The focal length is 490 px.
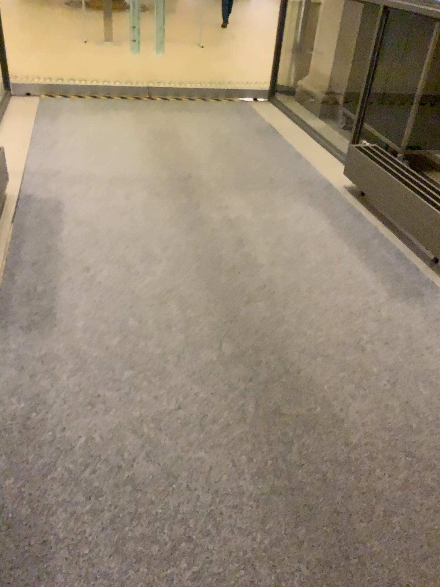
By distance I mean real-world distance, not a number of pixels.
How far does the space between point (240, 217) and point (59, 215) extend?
107 cm

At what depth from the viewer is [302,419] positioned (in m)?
1.72

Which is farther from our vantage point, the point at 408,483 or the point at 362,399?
the point at 362,399

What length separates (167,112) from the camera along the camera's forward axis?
15.7ft

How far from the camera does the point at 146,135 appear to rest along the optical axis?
4.15m

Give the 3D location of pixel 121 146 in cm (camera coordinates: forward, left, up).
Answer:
(388, 77, 111)

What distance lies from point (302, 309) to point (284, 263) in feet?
1.33

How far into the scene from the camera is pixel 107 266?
8.05 feet

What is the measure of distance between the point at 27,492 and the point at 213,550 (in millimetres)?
558

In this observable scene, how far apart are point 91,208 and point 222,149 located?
148 cm

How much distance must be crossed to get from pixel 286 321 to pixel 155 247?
0.86m

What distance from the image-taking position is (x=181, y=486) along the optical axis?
1478 mm

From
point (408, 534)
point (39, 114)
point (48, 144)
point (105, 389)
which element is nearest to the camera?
point (408, 534)

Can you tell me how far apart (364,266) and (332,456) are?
1294 mm

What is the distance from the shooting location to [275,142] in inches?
169

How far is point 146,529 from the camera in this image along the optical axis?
1354 mm

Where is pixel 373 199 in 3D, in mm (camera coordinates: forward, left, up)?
(3164, -994, 564)

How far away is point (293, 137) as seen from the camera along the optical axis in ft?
14.5

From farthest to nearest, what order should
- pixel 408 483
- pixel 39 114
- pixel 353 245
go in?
pixel 39 114
pixel 353 245
pixel 408 483

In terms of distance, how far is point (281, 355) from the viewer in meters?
2.00

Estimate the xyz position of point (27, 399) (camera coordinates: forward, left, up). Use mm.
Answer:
(1707, 666, -388)

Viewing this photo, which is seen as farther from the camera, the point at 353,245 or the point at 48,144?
the point at 48,144

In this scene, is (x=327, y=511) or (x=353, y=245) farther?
(x=353, y=245)
